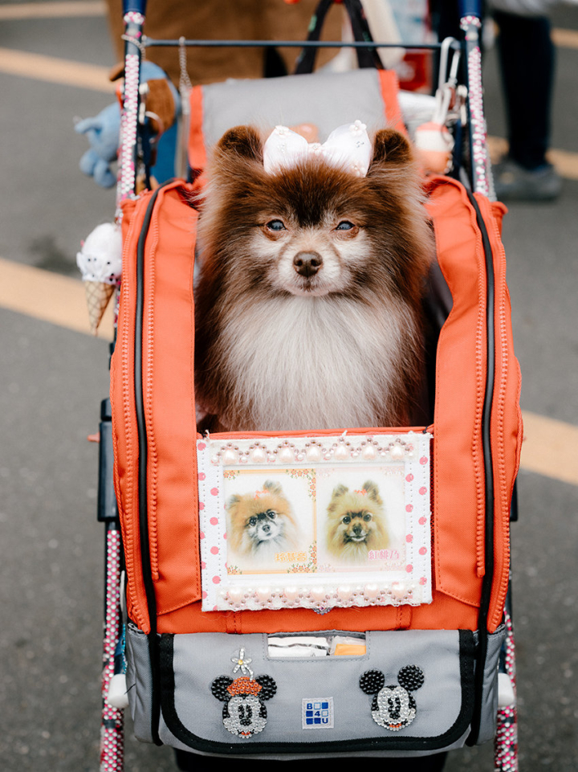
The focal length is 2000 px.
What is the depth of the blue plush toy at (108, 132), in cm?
172.2
